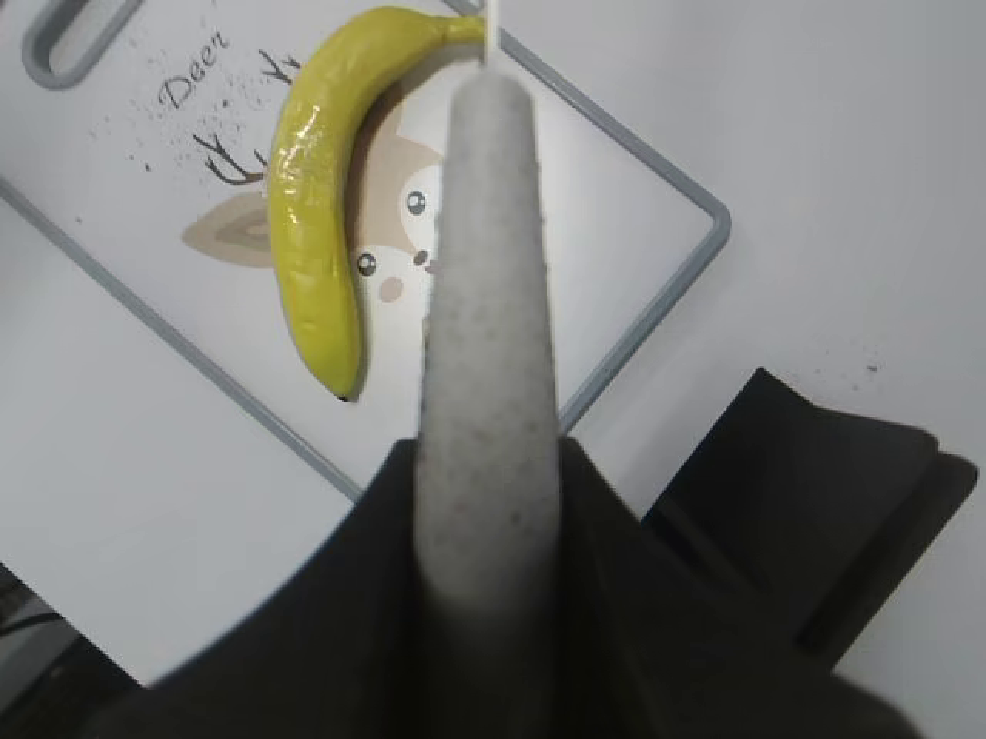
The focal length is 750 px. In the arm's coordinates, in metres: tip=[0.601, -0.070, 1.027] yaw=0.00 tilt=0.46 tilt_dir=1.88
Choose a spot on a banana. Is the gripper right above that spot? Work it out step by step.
Banana: at (378, 46)
Spot straight below the gripper: (488, 499)
Gap right in the image ~ -0.077 m
Gap up in the image ~ 0.160 m
Image right, in the arm's axes = (cos(yaw), sin(yaw)) = (cos(0.00), sin(0.00)) = (1.000, 0.000)
Image up, in the arm's axes = (-sin(yaw), cos(yaw)) = (0.000, 1.000)
Move = gap right * image right + gap up * image up = -0.077 * (1.000, 0.000) + 0.160 * (0.000, 1.000) = (-0.077, 0.160) m
New position = tip + move = (0.601, -0.070) + (-0.077, 0.160) = (0.524, 0.090) m
Length of the move = sqrt((-0.077)**2 + 0.160**2) = 0.178 m
Lined up (within 0.02 m)? 0.178 >= 0.02, so no
